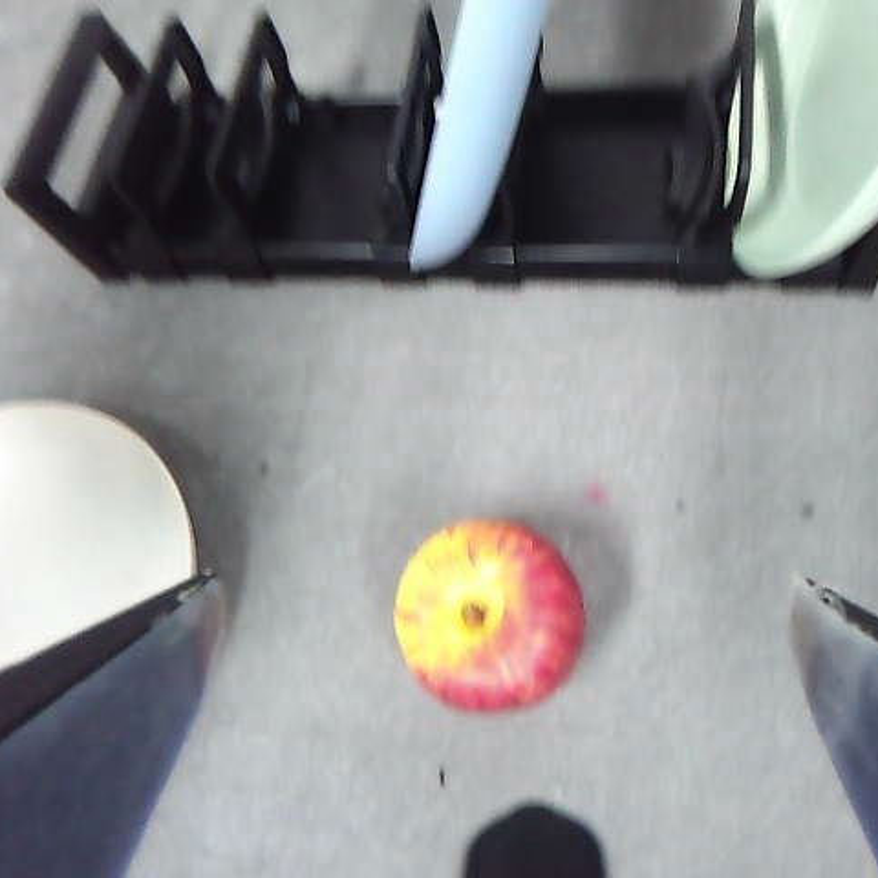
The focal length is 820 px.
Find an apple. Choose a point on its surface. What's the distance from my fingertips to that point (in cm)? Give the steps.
Where the fingertips would meet: at (524, 595), depth ≈ 13.4 cm
Apple: at (487, 613), depth ≈ 29.3 cm
Ahead = object depth - fingertip depth = 29.3 - 13.4 = 15.9 cm
Right of the fingertips ≈ -1.3 cm
Down from the fingertips ≈ 3.7 cm
Distance = sqrt(ahead^2 + right^2 + down^2) = sqrt(15.9^2 + (-1.3)^2 + 3.7^2) = 16.4 cm
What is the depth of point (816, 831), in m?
0.31
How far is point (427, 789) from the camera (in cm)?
33.0
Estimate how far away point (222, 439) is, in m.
0.40
